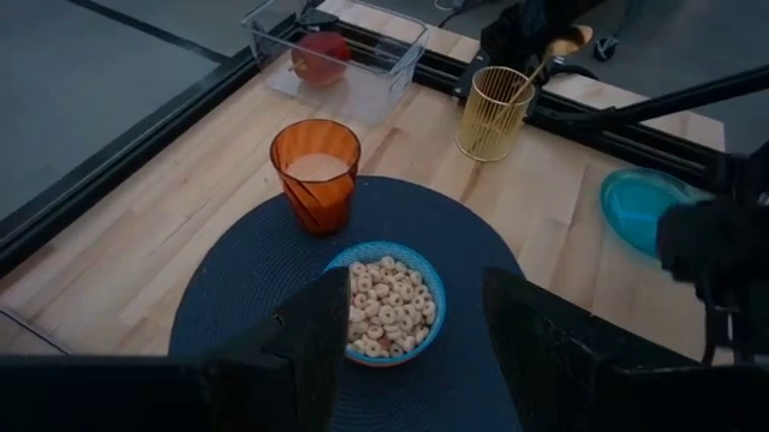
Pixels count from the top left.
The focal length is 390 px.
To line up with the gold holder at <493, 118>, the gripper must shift right.
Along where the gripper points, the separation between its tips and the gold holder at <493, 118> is 43 cm.
